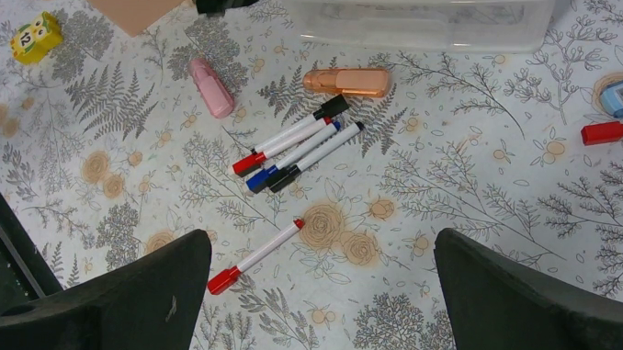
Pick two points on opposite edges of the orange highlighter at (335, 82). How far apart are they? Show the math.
True span ≈ 8.4 cm
Opposite edges: (303, 82), (388, 82)
Apparent span = 388 − 303 = 85 px
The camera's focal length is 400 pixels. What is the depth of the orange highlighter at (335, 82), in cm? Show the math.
Depth = focal length × true span / apparent span = 400 × 8.4 / 85 = 39.5 cm
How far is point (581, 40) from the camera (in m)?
0.33
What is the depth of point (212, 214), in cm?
39.5
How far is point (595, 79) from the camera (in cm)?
32.1
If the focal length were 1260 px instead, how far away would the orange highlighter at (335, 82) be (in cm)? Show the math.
Depth = focal length × true span / apparent span = 1260 × 8.4 / 85 = 124.5 cm
